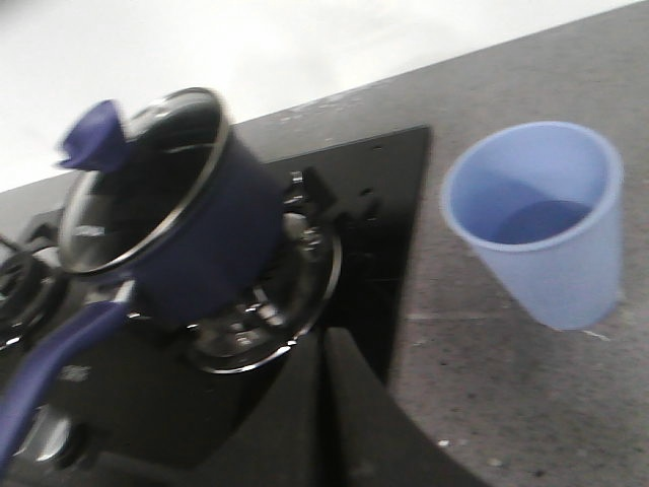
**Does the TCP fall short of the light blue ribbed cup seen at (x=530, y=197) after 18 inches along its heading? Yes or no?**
No.

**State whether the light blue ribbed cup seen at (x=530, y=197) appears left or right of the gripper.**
Right, as far as I can tell.

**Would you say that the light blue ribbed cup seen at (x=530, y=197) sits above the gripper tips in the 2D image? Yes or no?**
Yes.

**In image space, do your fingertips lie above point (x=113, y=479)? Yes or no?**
Yes.

